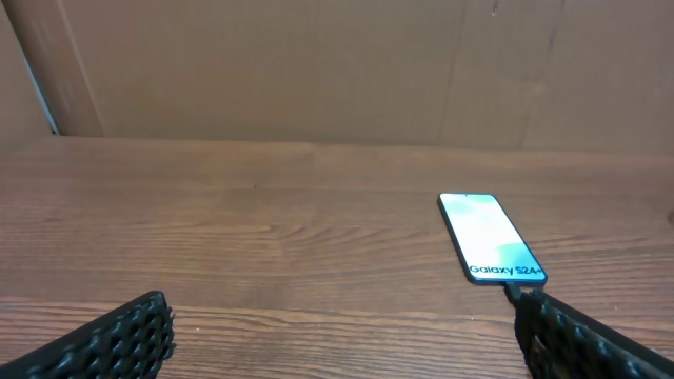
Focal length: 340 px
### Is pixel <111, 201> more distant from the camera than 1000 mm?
No.

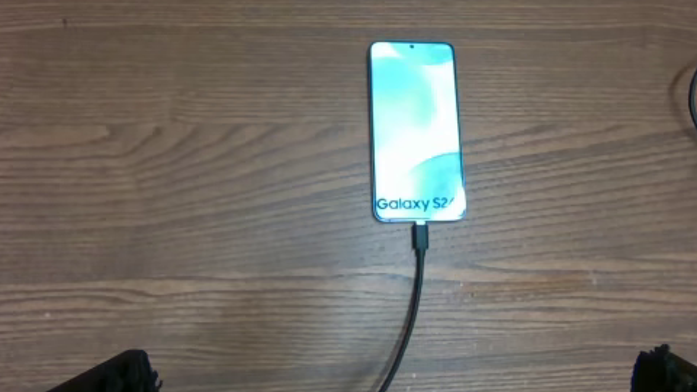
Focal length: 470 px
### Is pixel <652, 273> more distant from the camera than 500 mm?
No.

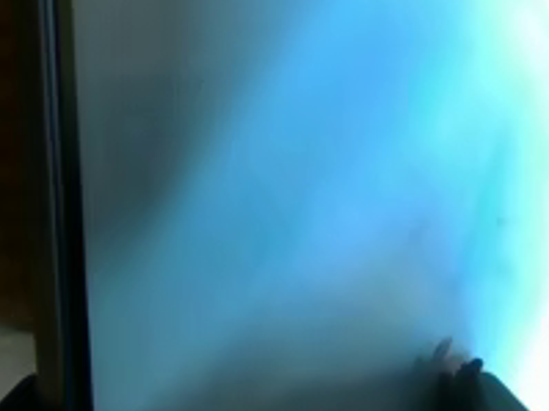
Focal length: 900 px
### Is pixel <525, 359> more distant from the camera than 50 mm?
Yes.

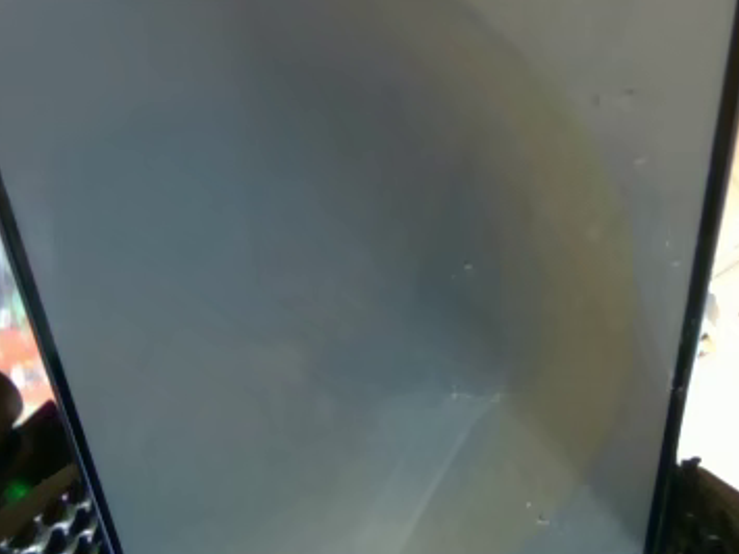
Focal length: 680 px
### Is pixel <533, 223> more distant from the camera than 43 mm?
Yes.

